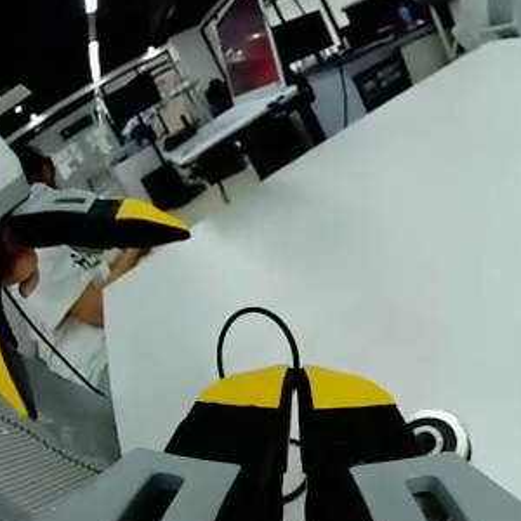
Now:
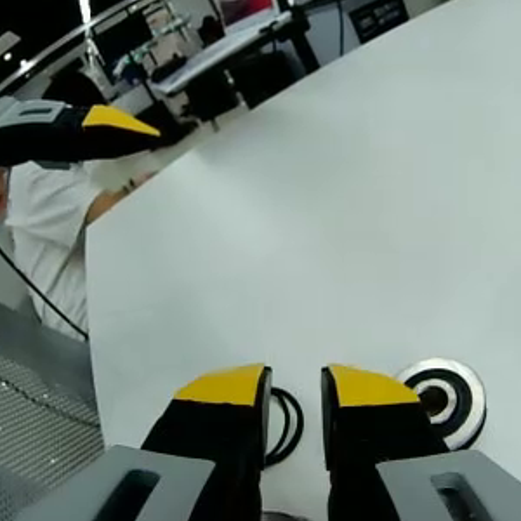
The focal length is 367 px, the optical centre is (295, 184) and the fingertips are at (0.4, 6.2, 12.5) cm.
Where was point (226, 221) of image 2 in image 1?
[241, 292]
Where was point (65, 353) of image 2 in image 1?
[89, 410]
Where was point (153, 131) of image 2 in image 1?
[183, 224]
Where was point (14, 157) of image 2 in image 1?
[49, 240]
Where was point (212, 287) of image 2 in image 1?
[230, 353]
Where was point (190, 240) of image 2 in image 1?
[207, 309]
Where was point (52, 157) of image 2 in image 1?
[86, 243]
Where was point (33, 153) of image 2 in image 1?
[67, 238]
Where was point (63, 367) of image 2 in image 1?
[88, 423]
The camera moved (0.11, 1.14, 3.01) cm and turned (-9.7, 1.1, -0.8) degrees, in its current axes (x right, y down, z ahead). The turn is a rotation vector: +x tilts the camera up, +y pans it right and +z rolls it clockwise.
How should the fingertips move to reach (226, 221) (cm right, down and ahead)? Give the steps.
Same point in image 1: (241, 292)
Lens distortion: small
Corrected for the turn = (241, 292) rotated by (9.7, -1.1, 0.8) degrees = (235, 227)
Shift in x = 235 - 226 = 9 px, too small to triangulate
Estimated depth ≈ 33.4 cm
Right of the camera = (x - centre x) · depth / focal length = (226 - 295) · 33.4 / 367 = -6.3 cm
Down from the camera = (y - centre y) · depth / focal length = (221 - 184) · 33.4 / 367 = 3.4 cm
From the fingertips = (right, down, depth) - fingertips = (-6.3, 3.4, 33.4) - (0.4, 6.2, 12.5) = (-6.7, -2.8, 20.9) cm
Between the fingers? no
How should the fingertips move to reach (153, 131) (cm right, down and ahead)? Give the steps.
Same point in image 1: (183, 224)
Lens distortion: too large to triangulate
Estimated depth ≈ 19.0 cm
Right of the camera ≈ -7.8 cm
Down from the camera ≈ -3.0 cm
From the fingertips = (right, down, depth) - fingertips = (-7.8, -3.0, 19.0) - (0.4, 6.2, 12.5) = (-8.2, -9.2, 6.5) cm
Between the fingers? no
